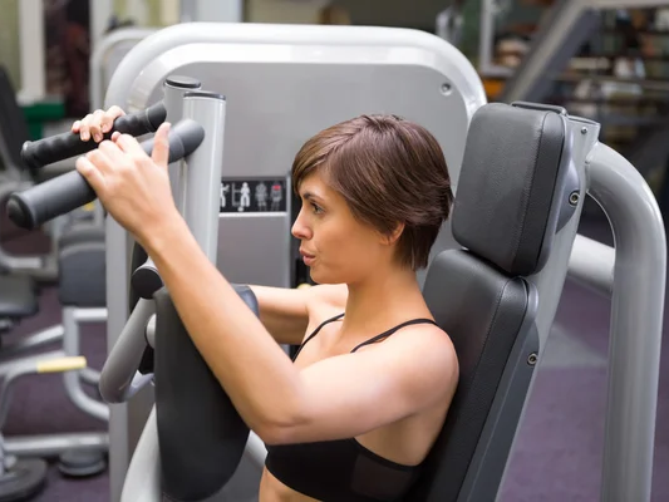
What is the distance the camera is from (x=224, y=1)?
201 inches

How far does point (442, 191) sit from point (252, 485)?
0.76 metres

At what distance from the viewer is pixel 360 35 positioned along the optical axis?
63.1 inches

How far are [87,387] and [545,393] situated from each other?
169 cm

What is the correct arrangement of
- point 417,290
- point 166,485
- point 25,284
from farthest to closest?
point 25,284, point 417,290, point 166,485

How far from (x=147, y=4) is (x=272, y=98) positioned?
743 centimetres

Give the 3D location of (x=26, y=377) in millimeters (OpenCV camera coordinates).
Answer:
(-1156, 474, 3412)

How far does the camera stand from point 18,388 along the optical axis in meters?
3.28

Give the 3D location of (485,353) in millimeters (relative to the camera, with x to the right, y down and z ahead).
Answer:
(176, 119, 1057)

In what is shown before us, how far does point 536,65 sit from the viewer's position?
619 centimetres

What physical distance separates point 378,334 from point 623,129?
630 centimetres

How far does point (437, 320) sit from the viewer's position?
1170mm

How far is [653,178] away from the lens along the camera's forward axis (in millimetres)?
7078

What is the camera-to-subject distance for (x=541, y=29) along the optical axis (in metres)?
6.03

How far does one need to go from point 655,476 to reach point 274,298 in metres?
1.85

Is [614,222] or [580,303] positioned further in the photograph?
[580,303]

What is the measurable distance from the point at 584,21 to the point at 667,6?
1.61ft

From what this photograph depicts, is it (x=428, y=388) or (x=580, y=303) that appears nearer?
(x=428, y=388)

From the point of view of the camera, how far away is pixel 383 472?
3.54ft

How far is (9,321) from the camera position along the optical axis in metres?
2.51

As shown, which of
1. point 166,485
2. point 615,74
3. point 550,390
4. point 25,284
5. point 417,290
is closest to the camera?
point 166,485

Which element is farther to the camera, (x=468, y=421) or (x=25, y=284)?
(x=25, y=284)

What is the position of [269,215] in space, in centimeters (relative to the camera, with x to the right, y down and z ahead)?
(-12, -6, 162)
